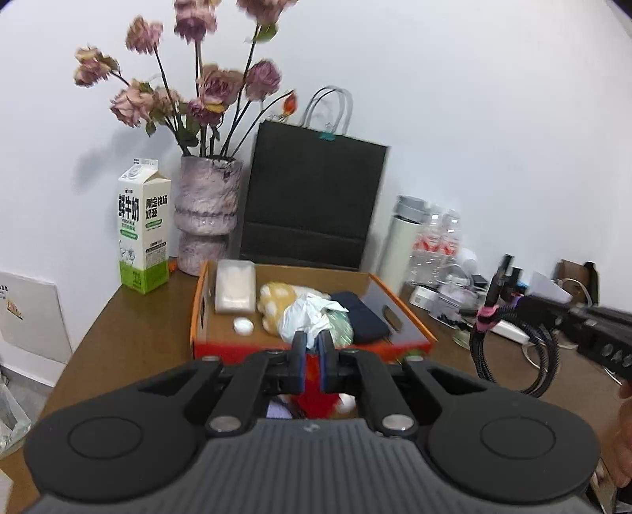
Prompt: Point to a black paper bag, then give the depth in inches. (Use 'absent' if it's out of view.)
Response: (312,202), 22 inches

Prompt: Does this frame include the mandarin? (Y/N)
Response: N

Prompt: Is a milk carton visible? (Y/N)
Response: Y

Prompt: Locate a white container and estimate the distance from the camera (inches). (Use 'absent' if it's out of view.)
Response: (235,287), 18 inches

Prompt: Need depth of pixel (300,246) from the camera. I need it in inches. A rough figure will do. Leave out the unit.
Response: 23

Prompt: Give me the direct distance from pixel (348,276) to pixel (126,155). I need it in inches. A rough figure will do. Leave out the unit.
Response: 22

